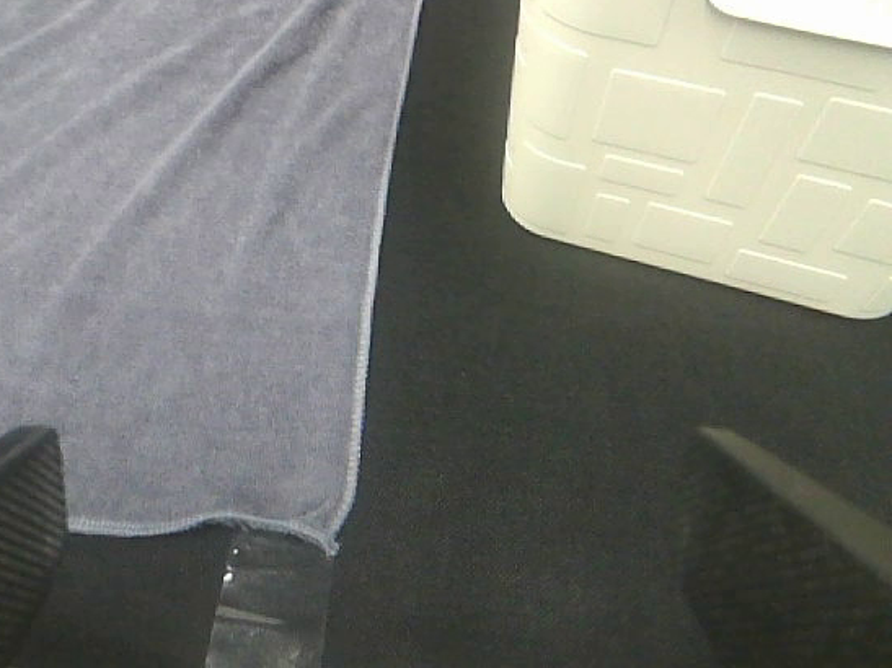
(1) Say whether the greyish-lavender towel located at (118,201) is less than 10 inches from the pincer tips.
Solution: no
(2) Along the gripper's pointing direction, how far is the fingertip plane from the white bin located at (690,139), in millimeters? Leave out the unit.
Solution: 250
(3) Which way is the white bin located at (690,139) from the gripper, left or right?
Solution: right
